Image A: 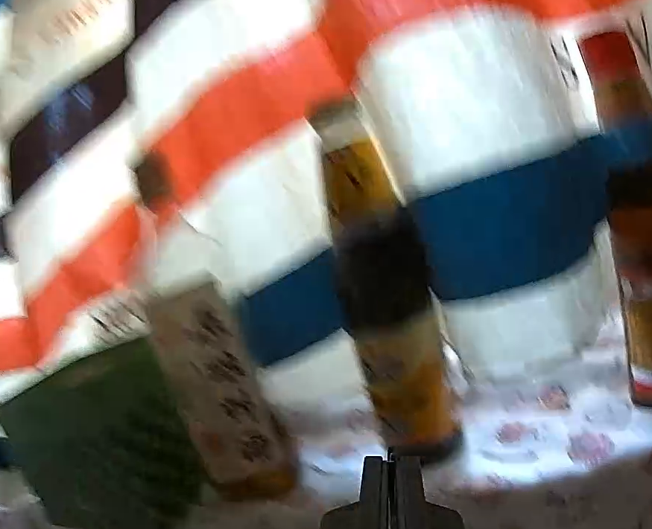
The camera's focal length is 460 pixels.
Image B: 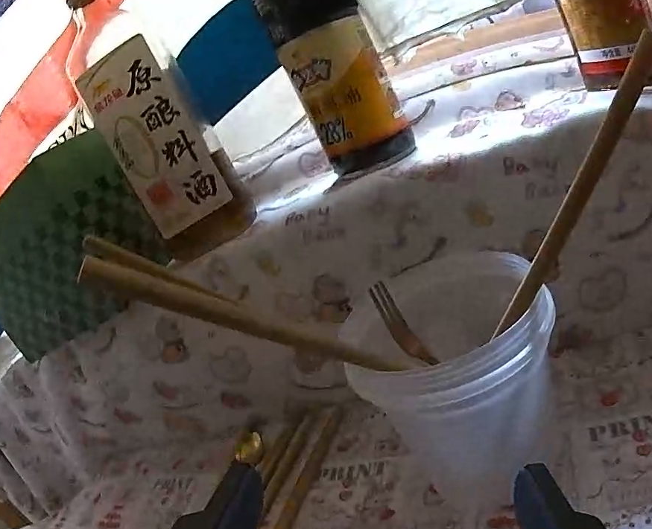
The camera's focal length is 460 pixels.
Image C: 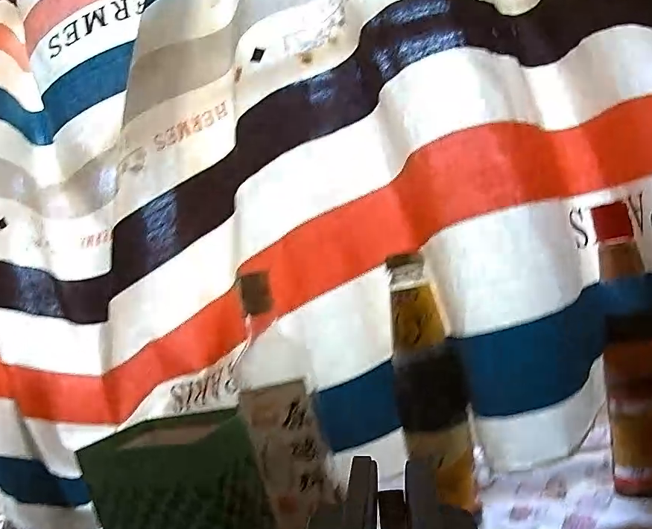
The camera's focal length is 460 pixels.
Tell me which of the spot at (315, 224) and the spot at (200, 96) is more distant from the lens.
The spot at (200, 96).
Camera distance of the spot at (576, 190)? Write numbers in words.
Thirty-six centimetres.
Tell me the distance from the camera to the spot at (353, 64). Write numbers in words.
Forty centimetres.
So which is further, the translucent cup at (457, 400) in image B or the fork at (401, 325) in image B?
The fork.
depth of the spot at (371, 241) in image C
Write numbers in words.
Forty centimetres.
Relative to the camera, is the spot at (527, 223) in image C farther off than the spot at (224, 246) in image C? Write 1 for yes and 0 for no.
0
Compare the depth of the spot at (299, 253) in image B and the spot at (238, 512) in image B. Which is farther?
The spot at (299, 253) in image B.
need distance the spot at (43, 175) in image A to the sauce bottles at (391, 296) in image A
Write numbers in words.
Thirty-one centimetres.
